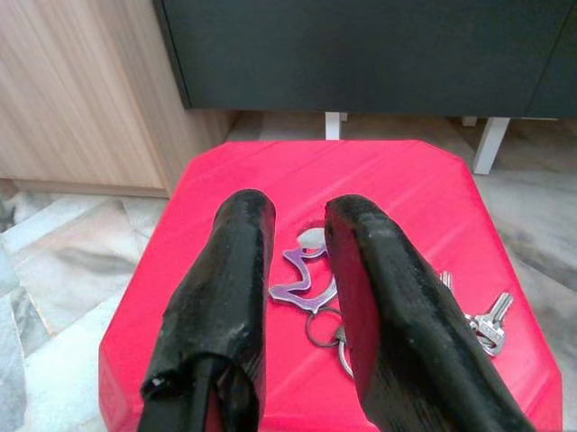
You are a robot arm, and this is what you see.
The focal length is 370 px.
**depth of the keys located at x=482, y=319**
Looking through the camera, the keys located at x=482, y=319 is about 208 mm away.

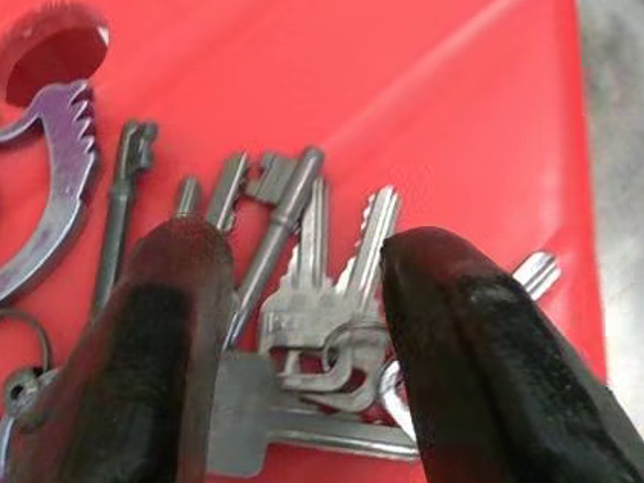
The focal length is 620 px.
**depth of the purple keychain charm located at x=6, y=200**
Looking through the camera, the purple keychain charm located at x=6, y=200 is about 131 mm away.

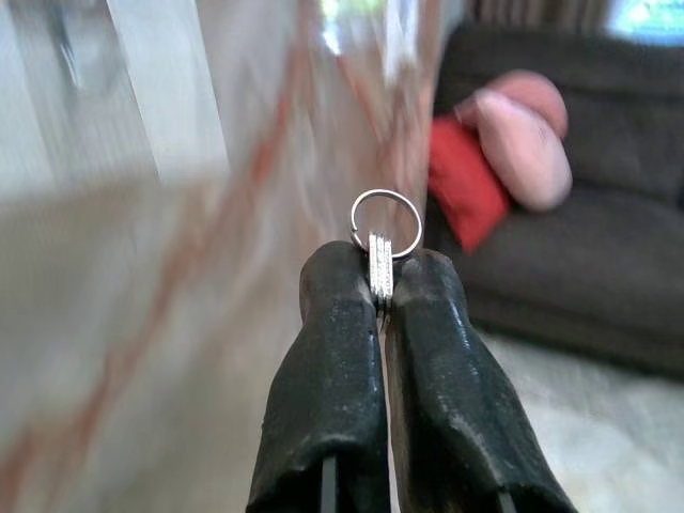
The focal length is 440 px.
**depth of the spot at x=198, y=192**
Looking through the camera, the spot at x=198, y=192 is about 137 mm away.

